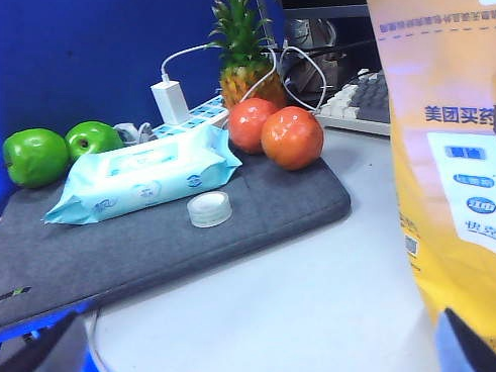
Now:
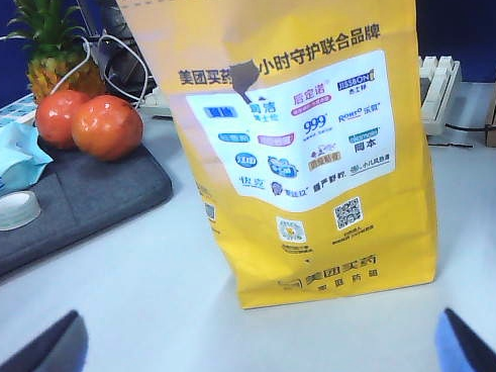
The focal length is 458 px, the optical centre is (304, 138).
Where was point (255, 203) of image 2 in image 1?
[478, 251]
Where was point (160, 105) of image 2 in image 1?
[334, 116]
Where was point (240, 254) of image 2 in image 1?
[446, 298]
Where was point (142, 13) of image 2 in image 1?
[400, 46]
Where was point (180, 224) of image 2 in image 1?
[361, 245]
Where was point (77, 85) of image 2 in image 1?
[261, 93]
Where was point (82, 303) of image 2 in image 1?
[271, 313]
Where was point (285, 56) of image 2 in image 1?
out of view
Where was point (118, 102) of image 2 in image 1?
[304, 114]
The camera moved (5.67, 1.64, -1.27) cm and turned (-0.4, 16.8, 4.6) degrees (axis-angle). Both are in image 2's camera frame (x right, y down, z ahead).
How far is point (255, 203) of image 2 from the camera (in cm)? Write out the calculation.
In image 1: (478, 251)
Lens distortion: small
Corrected for the turn = (478, 251) rotated by (0.4, -16.8, -4.6) degrees = (344, 232)
Shift in x = 344 - 255 = 89 px
Pixels from centre = 344 - 304 = 40 px
Depth = (focal length * move right - pixels from centre * move ahead) / shift = (458 * 5.67 - 40 * (-1.27)) / 89 = (2596.86 - (-50.8)) / 89 = 2647.66 / 89 = 29.7 cm
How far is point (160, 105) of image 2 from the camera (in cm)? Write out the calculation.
In image 1: (334, 116)
Lens distortion: small
Corrected for the turn = (334, 116) rotated by (0.4, -16.8, -4.6) degrees = (196, 115)
Shift in x = 196 - 160 = 36 px
Pixels from centre = 196 - 304 = -108 px
Depth = (focal length * move right - pixels from centre * move ahead) / shift = (458 * 5.67 - (-108) * (-1.27)) / 36 = (2596.86 - 137.16) / 36 = 2459.7 / 36 = 68.3 cm
